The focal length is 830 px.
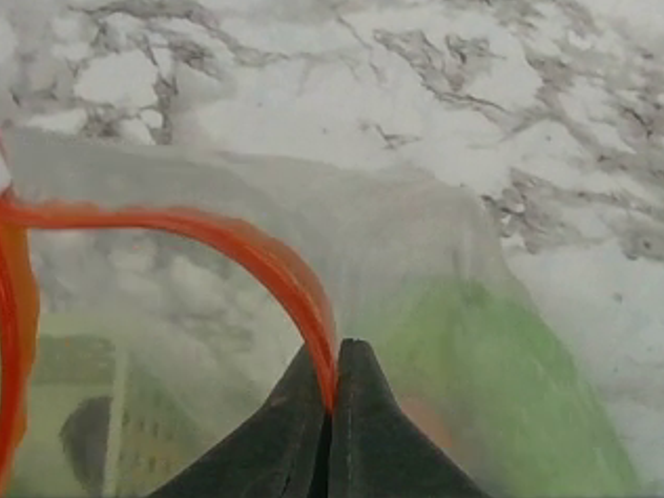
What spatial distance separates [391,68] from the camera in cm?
45.5

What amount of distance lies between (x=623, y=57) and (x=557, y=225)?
0.099 m

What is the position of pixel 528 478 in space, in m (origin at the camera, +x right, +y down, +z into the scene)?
(0.085, 0.099, 0.352)

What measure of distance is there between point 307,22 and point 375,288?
0.563ft

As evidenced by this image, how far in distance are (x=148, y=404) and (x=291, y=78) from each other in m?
0.204

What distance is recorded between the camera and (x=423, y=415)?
376 mm

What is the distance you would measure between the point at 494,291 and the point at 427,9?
172mm

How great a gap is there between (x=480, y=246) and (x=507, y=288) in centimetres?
2.6

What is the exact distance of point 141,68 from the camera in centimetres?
50.0

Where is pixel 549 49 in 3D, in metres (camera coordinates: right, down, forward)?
(0.116, -0.106, 0.434)

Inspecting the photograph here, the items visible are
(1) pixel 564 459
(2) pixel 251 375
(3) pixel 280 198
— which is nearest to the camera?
(1) pixel 564 459

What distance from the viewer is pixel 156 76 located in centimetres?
49.5

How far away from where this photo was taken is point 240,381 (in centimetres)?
41.5

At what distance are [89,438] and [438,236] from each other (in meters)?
0.201

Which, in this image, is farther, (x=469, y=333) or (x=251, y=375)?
(x=251, y=375)

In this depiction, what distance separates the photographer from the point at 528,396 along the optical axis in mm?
367

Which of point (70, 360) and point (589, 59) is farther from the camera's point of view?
point (589, 59)

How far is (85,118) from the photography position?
0.498 m

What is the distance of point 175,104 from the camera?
0.484 meters

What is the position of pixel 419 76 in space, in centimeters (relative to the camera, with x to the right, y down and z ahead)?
(4.8, -9.4, 44.8)

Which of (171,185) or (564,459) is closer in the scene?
(564,459)

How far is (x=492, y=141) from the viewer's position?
42.4cm

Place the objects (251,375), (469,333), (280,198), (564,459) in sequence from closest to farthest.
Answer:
(564,459)
(469,333)
(251,375)
(280,198)
